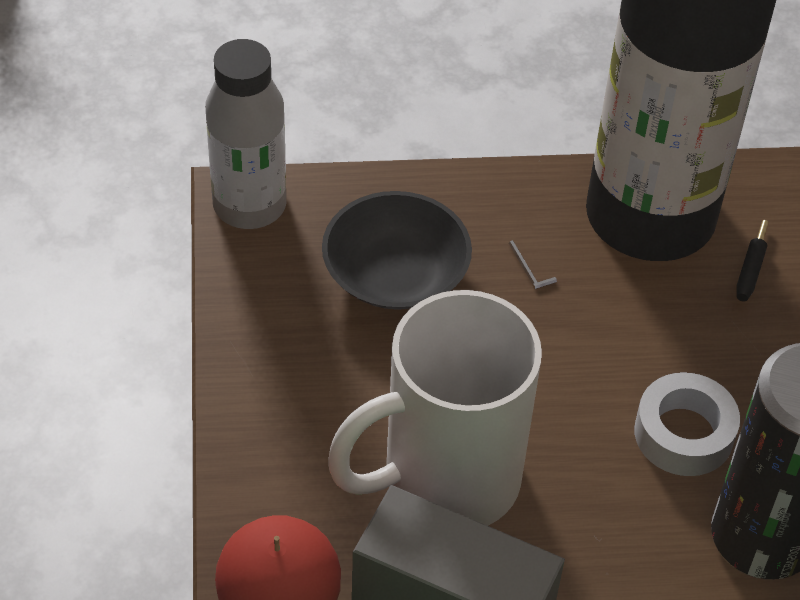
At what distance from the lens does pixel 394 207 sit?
1012mm

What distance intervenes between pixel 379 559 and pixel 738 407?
0.241 meters

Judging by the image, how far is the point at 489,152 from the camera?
2093mm

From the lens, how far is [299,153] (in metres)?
2.082

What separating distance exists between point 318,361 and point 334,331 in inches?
0.86

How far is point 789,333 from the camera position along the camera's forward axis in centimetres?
98.6

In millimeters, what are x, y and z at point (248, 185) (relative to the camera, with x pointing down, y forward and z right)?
(-63, 989, -83)

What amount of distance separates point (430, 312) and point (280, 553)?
135 mm

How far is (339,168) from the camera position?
41.32 inches

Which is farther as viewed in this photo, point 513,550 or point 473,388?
point 473,388

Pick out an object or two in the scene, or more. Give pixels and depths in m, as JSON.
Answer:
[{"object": "bowl", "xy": [396, 249], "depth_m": 1.008}, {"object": "hex key", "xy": [528, 270], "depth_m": 1.003}]

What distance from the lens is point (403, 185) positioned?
3.422 feet

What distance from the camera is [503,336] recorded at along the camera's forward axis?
0.872 metres

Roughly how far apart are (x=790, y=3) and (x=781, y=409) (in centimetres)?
156.7

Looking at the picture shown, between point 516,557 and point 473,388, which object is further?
point 473,388

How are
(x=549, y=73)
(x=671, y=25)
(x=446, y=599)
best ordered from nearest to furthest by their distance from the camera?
1. (x=446, y=599)
2. (x=671, y=25)
3. (x=549, y=73)

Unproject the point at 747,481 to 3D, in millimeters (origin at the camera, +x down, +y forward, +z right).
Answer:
(85, 839, 162)

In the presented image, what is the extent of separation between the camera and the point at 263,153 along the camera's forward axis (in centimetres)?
97.3
